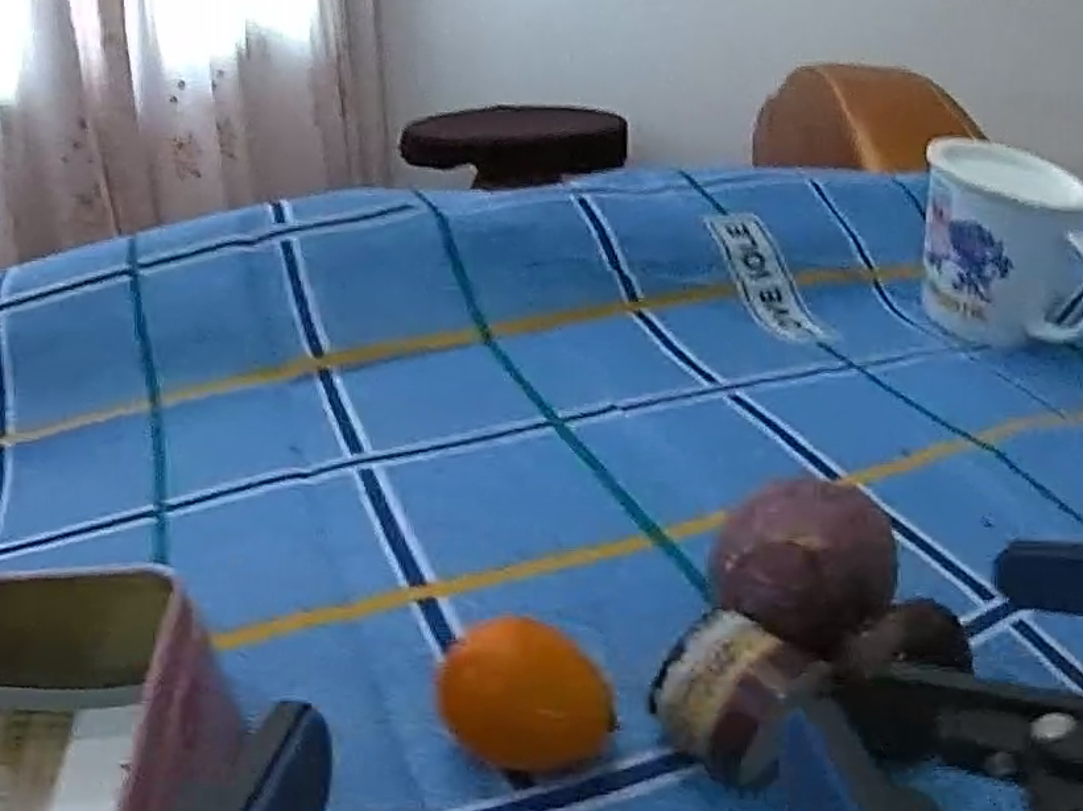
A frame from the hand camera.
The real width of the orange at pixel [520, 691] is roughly 3.9 cm.
